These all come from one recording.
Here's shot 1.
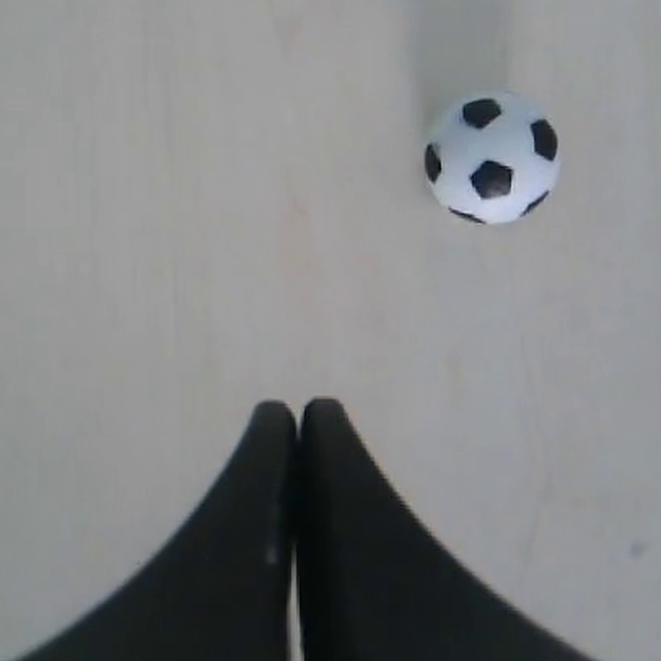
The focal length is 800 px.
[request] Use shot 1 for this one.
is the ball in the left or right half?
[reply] right
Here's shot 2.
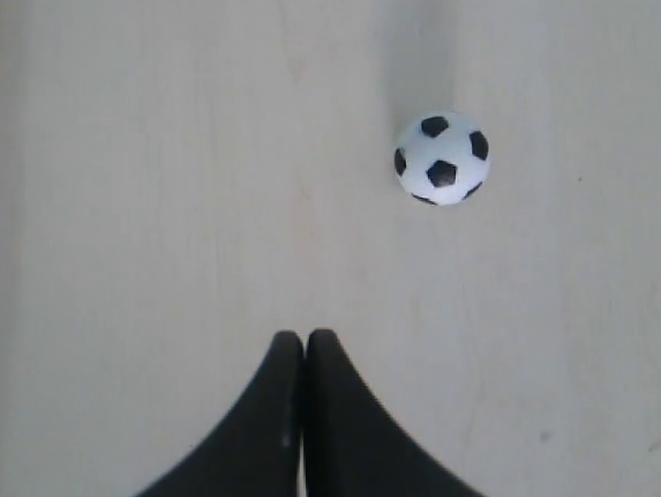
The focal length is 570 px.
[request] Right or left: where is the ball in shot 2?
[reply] right
